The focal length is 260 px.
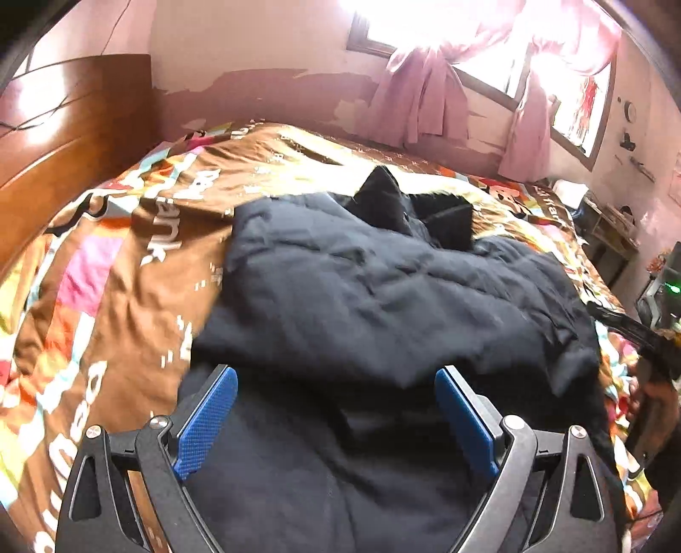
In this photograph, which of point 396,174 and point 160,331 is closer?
point 160,331

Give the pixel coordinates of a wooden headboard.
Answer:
(64, 141)

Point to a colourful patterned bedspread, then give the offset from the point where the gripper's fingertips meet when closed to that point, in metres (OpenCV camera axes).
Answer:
[128, 272], offset (-0.320, -0.071, 0.180)

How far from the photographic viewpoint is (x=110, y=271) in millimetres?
291

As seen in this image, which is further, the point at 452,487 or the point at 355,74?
the point at 355,74

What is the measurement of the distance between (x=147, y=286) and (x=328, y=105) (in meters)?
1.026

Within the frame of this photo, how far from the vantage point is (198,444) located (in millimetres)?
73

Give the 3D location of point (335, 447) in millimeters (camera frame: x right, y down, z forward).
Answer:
(-1, 98, 150)

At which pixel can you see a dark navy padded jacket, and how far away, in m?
(382, 298), 0.208 m

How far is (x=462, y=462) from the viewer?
157 millimetres

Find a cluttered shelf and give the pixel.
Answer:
[608, 221]

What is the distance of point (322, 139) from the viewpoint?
30.43 inches

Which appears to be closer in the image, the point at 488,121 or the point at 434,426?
the point at 434,426

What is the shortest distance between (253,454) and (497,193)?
1233mm

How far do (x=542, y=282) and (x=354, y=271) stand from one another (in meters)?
0.304

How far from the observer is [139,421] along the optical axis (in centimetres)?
14.6

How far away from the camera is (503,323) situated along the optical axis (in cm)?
19.4

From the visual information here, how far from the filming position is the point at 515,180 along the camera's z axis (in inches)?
40.94

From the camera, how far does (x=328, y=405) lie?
0.538ft

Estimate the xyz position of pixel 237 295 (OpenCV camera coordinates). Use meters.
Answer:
(-0.076, -0.001, 0.192)

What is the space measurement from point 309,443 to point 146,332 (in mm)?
184
